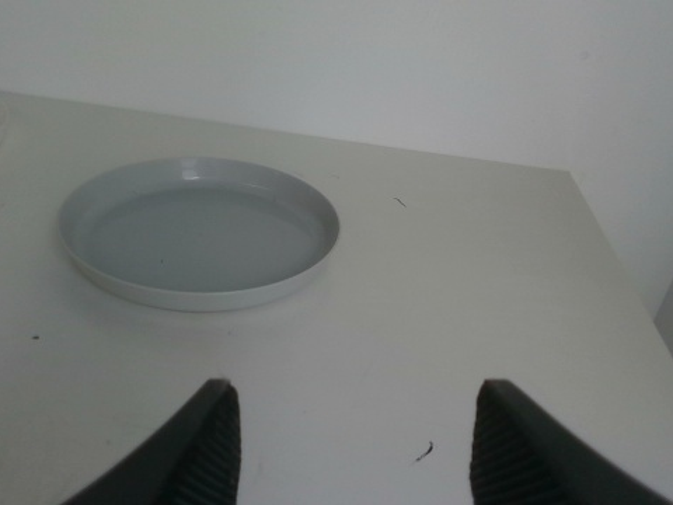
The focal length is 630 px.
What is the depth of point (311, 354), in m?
0.353
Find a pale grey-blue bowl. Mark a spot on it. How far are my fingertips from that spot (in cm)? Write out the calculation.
Where the fingertips would meet: pixel (363, 420), depth: about 11.9 cm
Pale grey-blue bowl: pixel (198, 232), depth: about 44.6 cm
Forward = object depth - fingertip depth = 44.6 - 11.9 = 32.7 cm
Right of the fingertips: about -9.8 cm
Down from the fingertips: about -4.5 cm
Total distance = sqrt(forward^2 + right^2 + down^2) = sqrt(32.7^2 + (-9.8)^2 + (-4.5)^2) = 34.4 cm
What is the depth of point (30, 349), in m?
0.331
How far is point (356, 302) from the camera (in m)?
0.400
